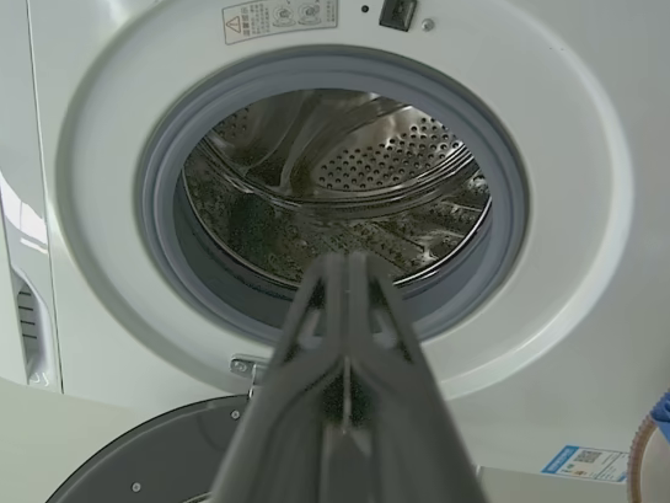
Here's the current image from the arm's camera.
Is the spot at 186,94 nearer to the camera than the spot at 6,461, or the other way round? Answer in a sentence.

The spot at 186,94 is nearer the lens.

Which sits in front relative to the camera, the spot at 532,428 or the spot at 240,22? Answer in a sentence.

The closer one is the spot at 240,22.

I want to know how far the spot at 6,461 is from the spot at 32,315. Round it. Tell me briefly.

About 75 cm.

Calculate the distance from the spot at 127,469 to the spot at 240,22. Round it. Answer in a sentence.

It's about 43 cm.

